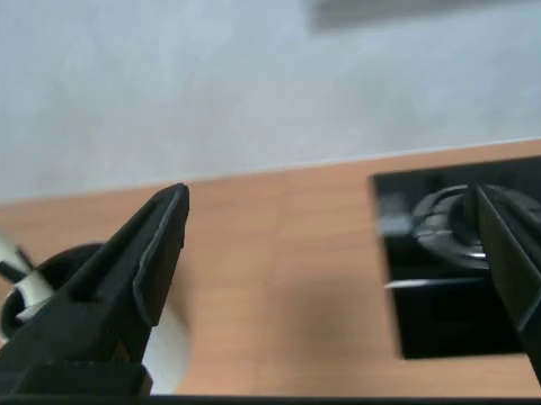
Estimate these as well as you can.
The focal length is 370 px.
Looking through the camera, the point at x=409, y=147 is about 85 cm away.
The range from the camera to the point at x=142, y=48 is 77 cm.
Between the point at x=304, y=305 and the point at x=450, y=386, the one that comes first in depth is the point at x=450, y=386.
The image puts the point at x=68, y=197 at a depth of 107 cm.
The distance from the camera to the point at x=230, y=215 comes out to 83 cm.
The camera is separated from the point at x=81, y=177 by 101 cm.
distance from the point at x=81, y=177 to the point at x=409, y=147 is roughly 84 cm
